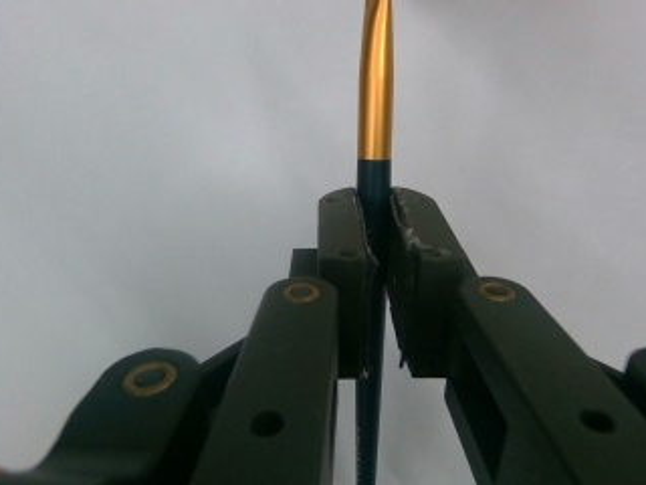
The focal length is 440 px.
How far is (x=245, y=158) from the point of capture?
0.155 meters

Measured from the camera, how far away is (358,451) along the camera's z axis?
0.129 m

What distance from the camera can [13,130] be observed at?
0.164 m

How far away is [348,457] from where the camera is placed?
149 millimetres

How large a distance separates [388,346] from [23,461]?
13.5 centimetres

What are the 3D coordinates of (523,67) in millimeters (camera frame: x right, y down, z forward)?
(69, -60, 147)

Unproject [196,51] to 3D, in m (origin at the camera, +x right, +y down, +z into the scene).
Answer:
(-0.044, -0.068, 0.158)

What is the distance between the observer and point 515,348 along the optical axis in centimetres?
6.1

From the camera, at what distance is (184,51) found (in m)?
0.158

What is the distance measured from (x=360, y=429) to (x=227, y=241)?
0.250ft

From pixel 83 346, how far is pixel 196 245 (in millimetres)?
54

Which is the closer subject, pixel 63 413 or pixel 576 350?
pixel 576 350

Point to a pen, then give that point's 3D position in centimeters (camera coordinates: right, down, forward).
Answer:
(374, 122), at (1.2, -2.8, 10.0)

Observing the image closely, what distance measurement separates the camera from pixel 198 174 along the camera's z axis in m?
0.157

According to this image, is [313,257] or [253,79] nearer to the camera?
[313,257]

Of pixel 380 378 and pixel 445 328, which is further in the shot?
pixel 380 378

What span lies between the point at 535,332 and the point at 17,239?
174mm

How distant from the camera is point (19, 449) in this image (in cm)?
16.0
